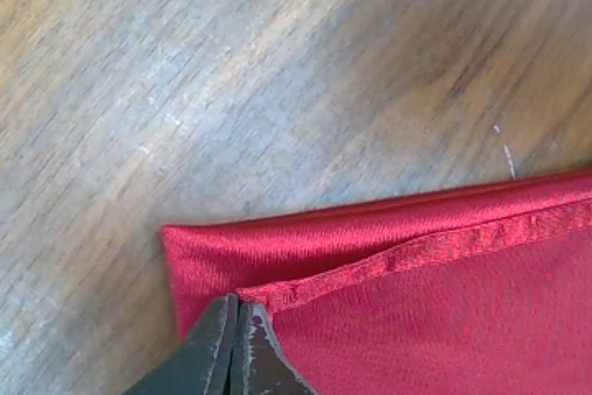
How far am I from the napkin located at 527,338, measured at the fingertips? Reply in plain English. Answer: 93 mm away.
